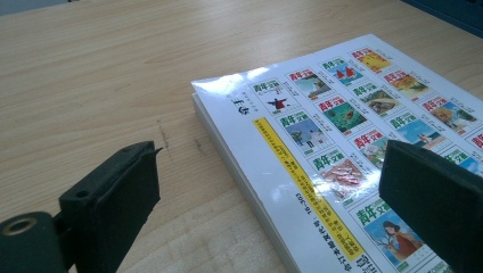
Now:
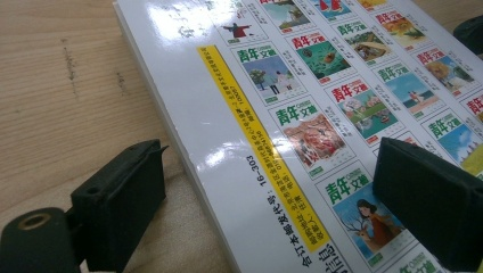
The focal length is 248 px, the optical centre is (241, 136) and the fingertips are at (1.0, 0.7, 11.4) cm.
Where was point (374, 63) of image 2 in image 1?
[386, 114]
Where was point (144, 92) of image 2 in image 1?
[215, 153]
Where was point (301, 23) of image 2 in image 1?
[324, 91]
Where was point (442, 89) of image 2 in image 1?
[448, 130]
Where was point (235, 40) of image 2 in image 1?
[277, 111]
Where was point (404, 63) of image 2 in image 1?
[412, 111]
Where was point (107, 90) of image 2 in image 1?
[190, 153]
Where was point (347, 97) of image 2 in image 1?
[367, 144]
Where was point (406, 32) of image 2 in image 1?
[411, 86]
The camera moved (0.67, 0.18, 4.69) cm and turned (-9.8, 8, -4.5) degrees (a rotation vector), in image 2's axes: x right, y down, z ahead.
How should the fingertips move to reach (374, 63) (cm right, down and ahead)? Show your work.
Same point in image 1: (386, 114)
Lens distortion: small
Corrected for the turn = (386, 114) rotated by (9.8, -8, 4.5) degrees = (349, 83)
Disparity in x = 349 - 374 = -25 px
Pixels from centre = 349 - 241 = 108 px
Depth = (focal length * move right - pixels from centre * move ahead) / disparity = (248 * 0.67 - 108 * 4.69) / (-25) = (166.16 - 506.52) / (-25) = -340.36 / (-25) = 13.6 cm
Right of the camera = (x - centre x) * depth / focal length = (374 - 241) * 13.6 / 248 = 7.3 cm
Down from the camera = (y - centre y) * depth / focal length = (63 - 136) * 13.6 / 248 = -4.0 cm
Offset = (right, down, depth) - fingertips = (7.3, -4.0, 13.6) - (1.0, 0.7, 11.4) = (6.3, -4.7, 2.2) cm
Between the fingers? no
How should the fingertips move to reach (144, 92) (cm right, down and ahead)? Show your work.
Same point in image 1: (215, 153)
Lens distortion: small
Corrected for the turn = (215, 153) rotated by (9.8, -8, 4.5) degrees = (179, 107)
Disparity in x = 179 - 144 = 35 px
Pixels from centre = 179 - 241 = -62 px
Depth = (focal length * move right - pixels from centre * move ahead) / disparity = (248 * 0.67 - (-62) * 4.69) / 35 = (166.16 - (-290.78)) / 35 = 456.94 / 35 = 13.1 cm
Right of the camera = (x - centre x) * depth / focal length = (144 - 241) * 13.1 / 248 = -5.1 cm
Down from the camera = (y - centre y) * depth / focal length = (92 - 136) * 13.1 / 248 = -2.3 cm
Offset = (right, down, depth) - fingertips = (-5.1, -2.3, 13.1) - (1.0, 0.7, 11.4) = (-6.1, -3.0, 1.7) cm
Between the fingers? no
